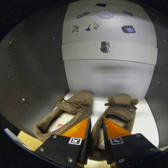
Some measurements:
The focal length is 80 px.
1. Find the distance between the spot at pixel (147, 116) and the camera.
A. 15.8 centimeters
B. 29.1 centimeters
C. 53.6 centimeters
A. 15.8 centimeters
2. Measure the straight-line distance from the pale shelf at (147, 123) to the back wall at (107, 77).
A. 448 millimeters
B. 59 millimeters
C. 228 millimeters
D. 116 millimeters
C. 228 millimeters
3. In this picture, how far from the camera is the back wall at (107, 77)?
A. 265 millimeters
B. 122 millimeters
A. 265 millimeters
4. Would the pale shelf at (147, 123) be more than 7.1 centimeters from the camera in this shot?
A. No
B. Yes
B. Yes
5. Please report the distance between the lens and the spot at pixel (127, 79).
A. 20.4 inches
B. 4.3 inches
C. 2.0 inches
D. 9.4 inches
D. 9.4 inches
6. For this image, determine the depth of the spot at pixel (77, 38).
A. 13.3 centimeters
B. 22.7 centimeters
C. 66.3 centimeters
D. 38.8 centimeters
B. 22.7 centimeters
